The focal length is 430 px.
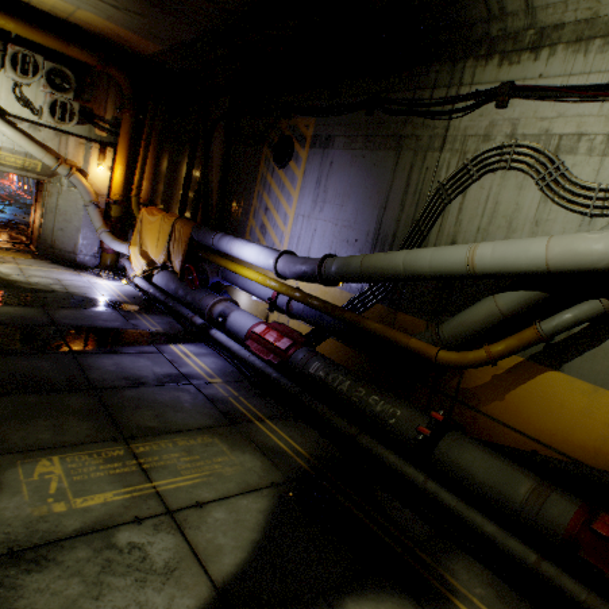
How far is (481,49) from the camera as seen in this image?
7026 mm

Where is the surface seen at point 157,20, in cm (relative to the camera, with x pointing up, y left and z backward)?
(718, 364, -1159)

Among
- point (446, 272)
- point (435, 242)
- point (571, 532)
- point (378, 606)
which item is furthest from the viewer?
point (435, 242)

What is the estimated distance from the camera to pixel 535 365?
19.4 ft

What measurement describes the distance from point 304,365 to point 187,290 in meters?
5.52

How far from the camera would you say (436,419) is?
5654 mm

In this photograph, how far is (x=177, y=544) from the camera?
3974 millimetres

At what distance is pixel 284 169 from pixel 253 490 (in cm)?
841

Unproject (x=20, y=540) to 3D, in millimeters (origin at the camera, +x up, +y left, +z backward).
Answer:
(-1935, 2284, -3739)

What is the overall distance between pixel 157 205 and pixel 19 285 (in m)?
5.68

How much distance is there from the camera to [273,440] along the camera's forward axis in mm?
6198

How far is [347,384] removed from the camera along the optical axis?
23.7ft

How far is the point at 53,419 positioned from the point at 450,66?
8179 millimetres

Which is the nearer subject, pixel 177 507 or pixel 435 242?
pixel 177 507

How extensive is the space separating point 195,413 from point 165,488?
1844mm

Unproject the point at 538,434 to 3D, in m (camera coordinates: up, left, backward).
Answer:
(-1.85, -3.34, -5.79)

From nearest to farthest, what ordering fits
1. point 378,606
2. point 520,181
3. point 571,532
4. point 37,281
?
point 378,606, point 571,532, point 520,181, point 37,281

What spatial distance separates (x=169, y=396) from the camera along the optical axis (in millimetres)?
6948

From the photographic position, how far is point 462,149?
23.5 ft

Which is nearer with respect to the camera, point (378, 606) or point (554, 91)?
point (378, 606)

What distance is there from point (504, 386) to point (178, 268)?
9.74 metres

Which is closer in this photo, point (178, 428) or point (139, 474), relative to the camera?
point (139, 474)

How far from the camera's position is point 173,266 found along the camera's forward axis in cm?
1397
